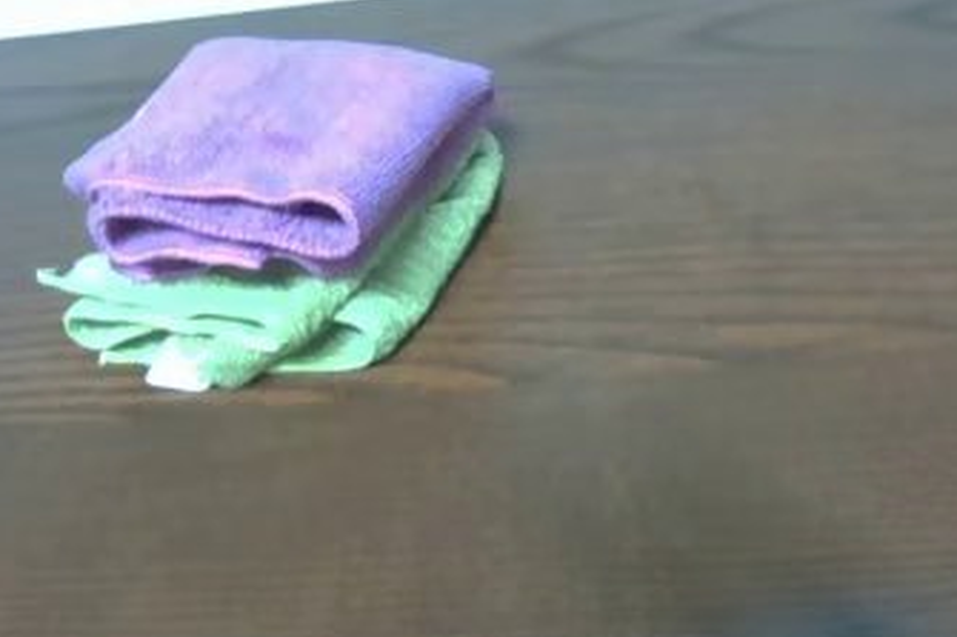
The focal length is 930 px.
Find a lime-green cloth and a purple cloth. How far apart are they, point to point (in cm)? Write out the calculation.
Lime-green cloth: pixel (224, 327), depth ≈ 31.1 cm
Purple cloth: pixel (295, 141), depth ≈ 31.0 cm
Difference across the image ≈ 6.7 cm
Depth difference = 31.1 - 31.0 = 0.1 cm
Total distance = √(difference across the image² + depth difference²) = √(6.7² + 0.1²) = 6.7 cm
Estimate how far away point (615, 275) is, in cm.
35.4
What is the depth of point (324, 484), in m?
0.294
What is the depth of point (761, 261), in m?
0.351
